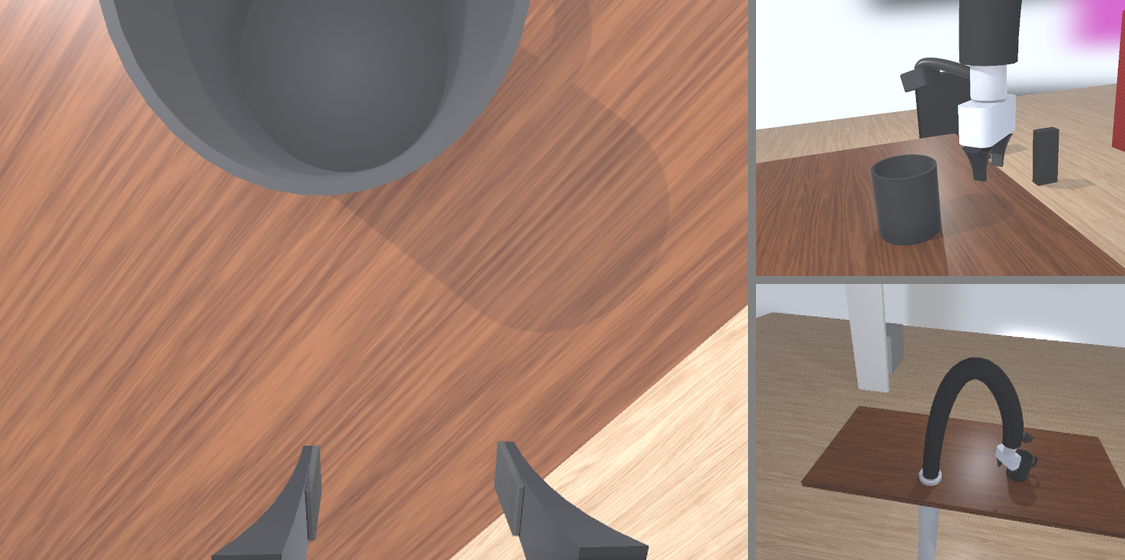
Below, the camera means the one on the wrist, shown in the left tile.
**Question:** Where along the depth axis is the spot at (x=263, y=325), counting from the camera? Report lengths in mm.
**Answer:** 213 millimeters from the camera.

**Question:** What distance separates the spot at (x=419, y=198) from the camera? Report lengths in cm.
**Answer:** Estimated at 19.7 centimeters.

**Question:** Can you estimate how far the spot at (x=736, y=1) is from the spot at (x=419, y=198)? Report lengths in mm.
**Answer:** Best guess: 147 millimeters.

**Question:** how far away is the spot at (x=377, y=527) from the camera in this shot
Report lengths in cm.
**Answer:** About 24.4 centimeters.

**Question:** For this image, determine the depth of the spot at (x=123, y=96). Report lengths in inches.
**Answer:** Close to 7.3 inches.

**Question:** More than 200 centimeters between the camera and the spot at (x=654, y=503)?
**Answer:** no

